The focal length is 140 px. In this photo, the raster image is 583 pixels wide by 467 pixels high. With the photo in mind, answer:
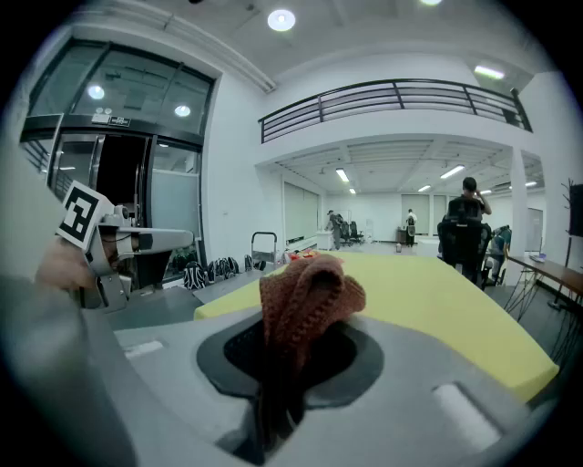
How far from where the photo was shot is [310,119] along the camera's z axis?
7.763ft

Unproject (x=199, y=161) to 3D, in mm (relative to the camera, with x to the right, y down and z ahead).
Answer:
(-1843, -1441, 2233)

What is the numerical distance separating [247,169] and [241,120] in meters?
1.182

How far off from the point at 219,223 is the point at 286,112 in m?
2.915

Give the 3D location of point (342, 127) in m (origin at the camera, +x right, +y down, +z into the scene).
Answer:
(0.865, -1.871, 1.964)

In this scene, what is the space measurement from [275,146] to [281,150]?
0.217m

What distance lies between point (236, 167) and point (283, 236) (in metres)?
2.384

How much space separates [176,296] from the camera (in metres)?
1.690

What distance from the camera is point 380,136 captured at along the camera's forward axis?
1.775 meters

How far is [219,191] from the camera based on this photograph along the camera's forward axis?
2.398 metres

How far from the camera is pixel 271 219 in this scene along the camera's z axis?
3766 millimetres

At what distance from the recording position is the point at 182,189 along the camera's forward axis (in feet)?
6.774

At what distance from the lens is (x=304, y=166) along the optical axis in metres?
3.900

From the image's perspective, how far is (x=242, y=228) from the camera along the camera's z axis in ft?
9.618

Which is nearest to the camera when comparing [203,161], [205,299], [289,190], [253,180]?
[205,299]

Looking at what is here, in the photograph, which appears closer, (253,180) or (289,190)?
(253,180)

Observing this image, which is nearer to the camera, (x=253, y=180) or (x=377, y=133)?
(x=377, y=133)
